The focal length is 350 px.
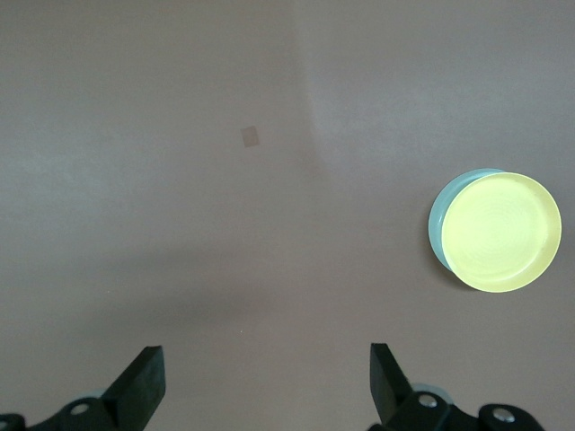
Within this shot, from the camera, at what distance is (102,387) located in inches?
23.48

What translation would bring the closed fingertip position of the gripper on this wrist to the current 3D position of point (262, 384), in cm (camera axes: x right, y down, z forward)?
(-3.7, 22.2, 43.1)

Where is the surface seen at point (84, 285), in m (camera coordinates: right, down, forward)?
(-0.343, 0.111, 0.575)

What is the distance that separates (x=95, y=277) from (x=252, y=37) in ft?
1.517

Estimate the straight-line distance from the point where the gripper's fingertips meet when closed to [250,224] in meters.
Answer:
0.406

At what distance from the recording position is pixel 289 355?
0.589 meters

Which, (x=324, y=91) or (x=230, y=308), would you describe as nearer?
(x=324, y=91)

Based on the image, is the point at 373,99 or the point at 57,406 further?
the point at 57,406

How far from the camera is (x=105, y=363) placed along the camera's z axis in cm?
59.1

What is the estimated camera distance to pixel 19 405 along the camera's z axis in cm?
60.0

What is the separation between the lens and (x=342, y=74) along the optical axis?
0.536m

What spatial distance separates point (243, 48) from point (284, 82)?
0.080 metres

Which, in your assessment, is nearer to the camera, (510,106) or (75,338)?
(510,106)

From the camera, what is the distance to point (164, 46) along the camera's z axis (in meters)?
0.531

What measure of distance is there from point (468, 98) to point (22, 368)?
0.864m

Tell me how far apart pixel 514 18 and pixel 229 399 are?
0.765 metres

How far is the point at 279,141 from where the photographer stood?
21.57 inches

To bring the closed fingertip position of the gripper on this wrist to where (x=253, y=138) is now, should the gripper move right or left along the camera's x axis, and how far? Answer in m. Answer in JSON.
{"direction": "left", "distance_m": 0.047}

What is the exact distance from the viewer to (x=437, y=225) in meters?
0.537

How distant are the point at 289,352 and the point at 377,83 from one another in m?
0.459

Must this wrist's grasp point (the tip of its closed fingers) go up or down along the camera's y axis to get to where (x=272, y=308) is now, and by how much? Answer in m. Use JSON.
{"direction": "down", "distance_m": 0.086}

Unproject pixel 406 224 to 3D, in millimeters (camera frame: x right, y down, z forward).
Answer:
(188, 8, 564)

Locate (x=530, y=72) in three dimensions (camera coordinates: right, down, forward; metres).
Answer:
(0.373, -0.228, 0.535)

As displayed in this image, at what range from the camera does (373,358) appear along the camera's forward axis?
0.469 ft

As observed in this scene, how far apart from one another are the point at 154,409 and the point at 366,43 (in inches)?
21.67
